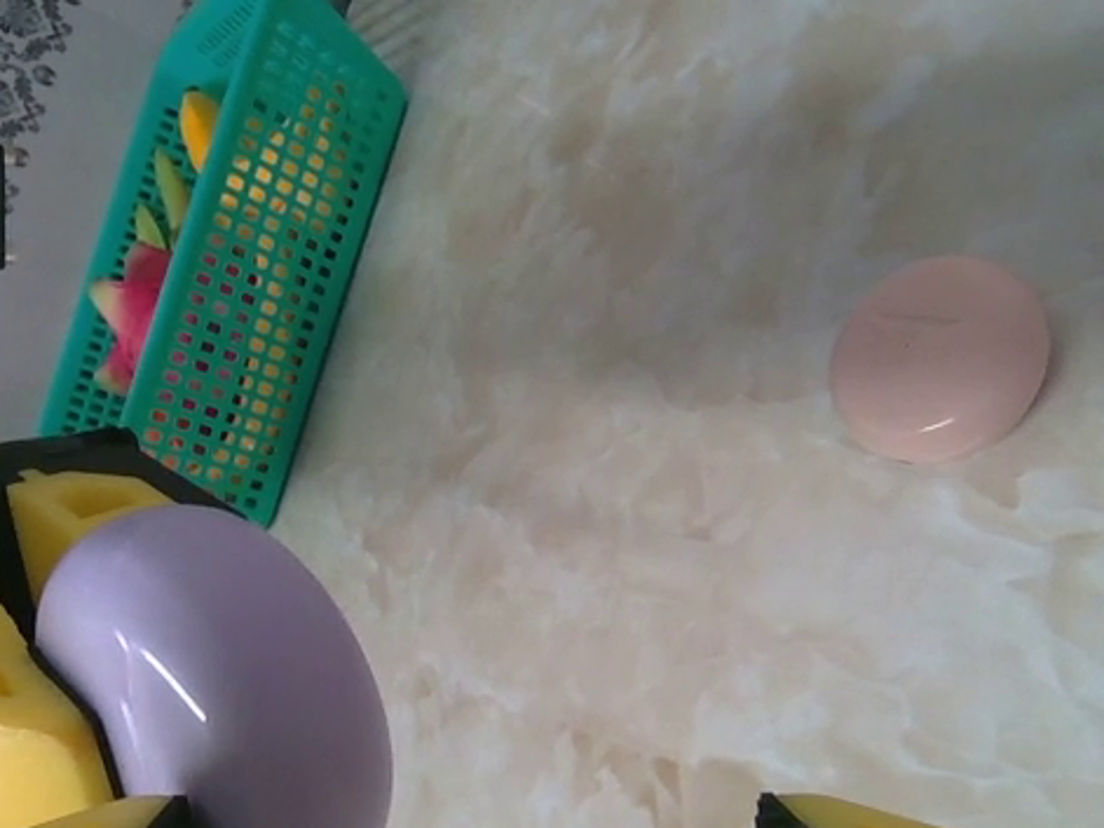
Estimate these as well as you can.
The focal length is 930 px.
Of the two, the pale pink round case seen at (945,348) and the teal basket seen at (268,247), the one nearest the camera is the pale pink round case.
